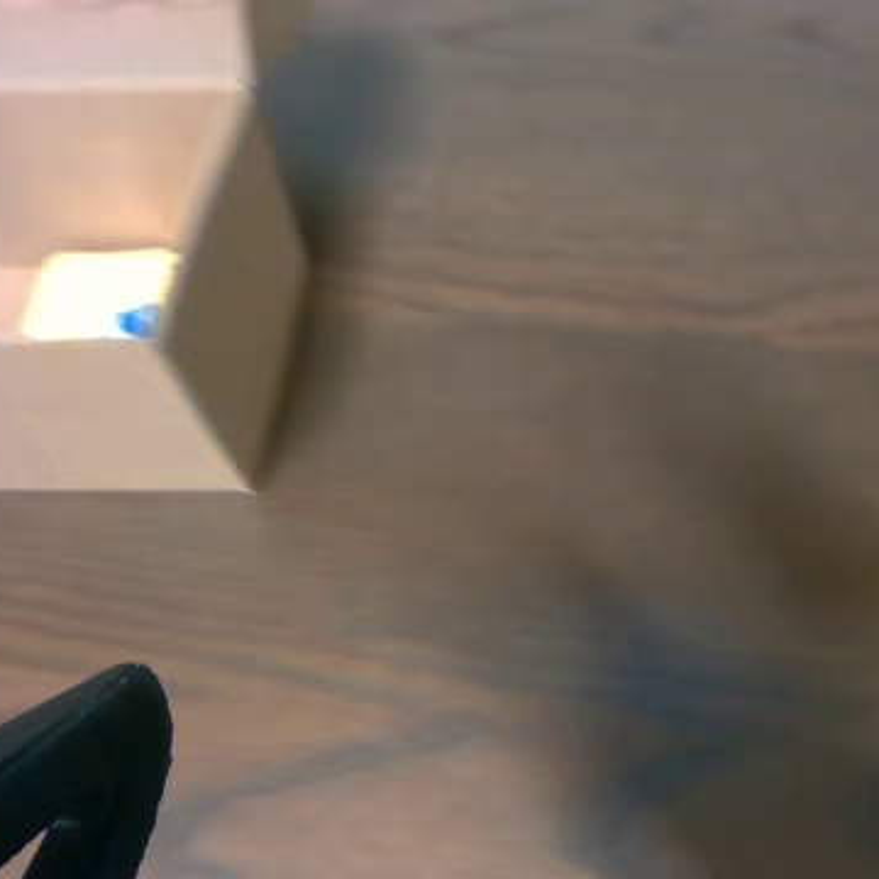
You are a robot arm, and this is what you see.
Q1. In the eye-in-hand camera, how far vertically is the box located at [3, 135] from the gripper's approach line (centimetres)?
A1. 4.9 cm up

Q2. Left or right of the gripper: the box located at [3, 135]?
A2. left

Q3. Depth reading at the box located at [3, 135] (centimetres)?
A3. 33.5 cm

